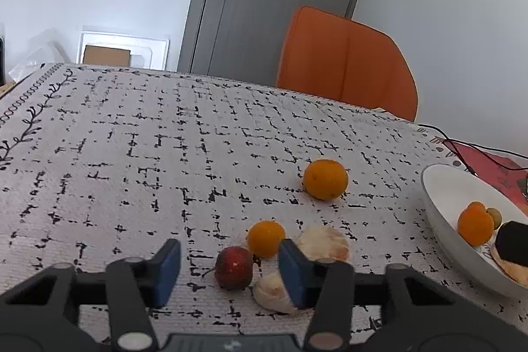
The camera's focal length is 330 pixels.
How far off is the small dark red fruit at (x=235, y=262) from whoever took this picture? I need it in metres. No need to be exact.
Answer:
0.17 m.
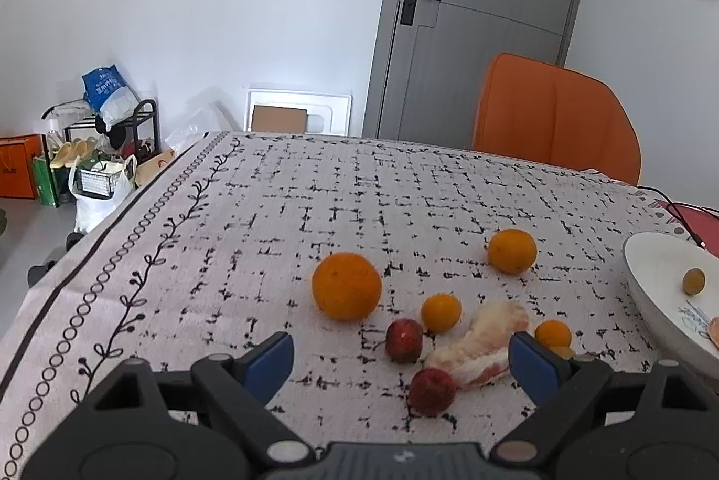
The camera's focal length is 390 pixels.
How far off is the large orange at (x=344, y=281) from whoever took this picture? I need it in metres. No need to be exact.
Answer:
0.22 m.
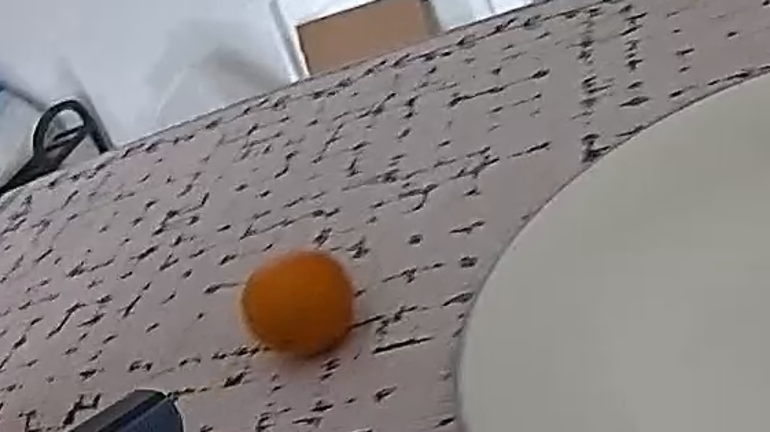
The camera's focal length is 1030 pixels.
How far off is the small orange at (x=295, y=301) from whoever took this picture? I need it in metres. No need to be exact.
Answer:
0.32 m.
